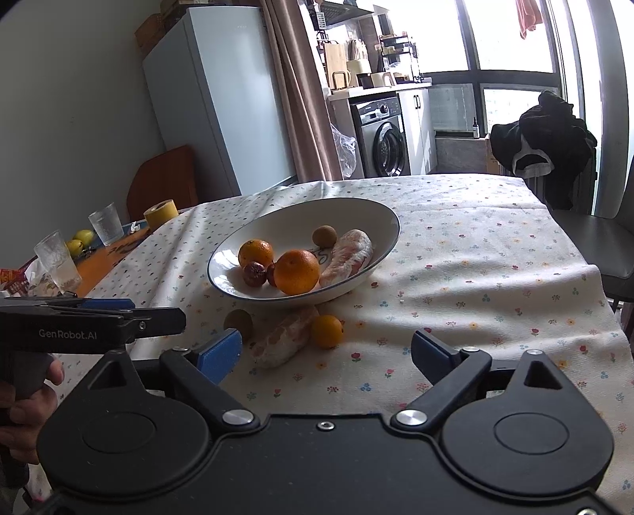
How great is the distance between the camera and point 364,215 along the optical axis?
1.144 feet

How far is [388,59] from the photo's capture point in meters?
2.35

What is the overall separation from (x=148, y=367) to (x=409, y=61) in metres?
2.96

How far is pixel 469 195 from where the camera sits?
0.40 meters

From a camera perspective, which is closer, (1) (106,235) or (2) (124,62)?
(1) (106,235)

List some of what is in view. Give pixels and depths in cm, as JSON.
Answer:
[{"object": "white dark-rimmed bowl", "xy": [317, 218], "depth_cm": 38.6}, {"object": "brown round fruit", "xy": [237, 321], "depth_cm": 24.8}]

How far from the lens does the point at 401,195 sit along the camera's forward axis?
0.46 meters

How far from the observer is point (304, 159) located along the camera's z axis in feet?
4.35

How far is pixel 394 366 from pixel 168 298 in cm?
28.1

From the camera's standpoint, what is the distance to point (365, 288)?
0.912 ft

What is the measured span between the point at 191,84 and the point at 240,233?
967mm

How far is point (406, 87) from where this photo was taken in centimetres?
193.9

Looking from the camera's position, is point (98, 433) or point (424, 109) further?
point (424, 109)

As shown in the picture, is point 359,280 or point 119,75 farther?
point 119,75

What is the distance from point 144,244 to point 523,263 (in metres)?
0.62

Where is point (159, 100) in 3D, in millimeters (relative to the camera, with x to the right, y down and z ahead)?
(-808, -782, 1118)

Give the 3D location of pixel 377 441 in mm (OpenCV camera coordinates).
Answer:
(10, 36, 50)

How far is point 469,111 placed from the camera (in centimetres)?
229.2
